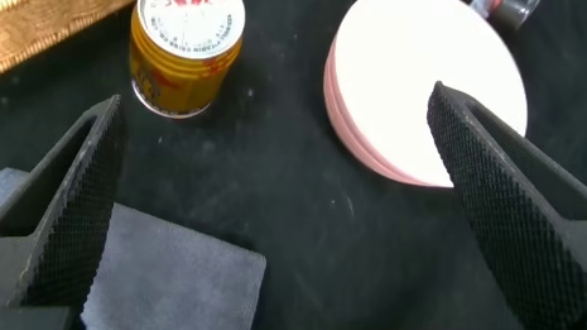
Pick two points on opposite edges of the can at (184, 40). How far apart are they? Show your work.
Physical size ≈ 6.0 cm
Edges: (132, 34), (239, 48)
Apparent size = √((239 - 132)² + (48 - 34)²) = 108 px
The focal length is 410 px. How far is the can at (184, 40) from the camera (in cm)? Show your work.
Distance from the camera = focal length × physical size / apparent size = 410 × 6.0 / 108 = 22.8 cm
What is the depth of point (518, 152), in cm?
8.8
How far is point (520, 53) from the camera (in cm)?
40.2
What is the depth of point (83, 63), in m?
0.29
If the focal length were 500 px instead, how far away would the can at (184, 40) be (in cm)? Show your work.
Distance from the camera = focal length × physical size / apparent size = 500 × 6.0 / 108 = 27.8 cm
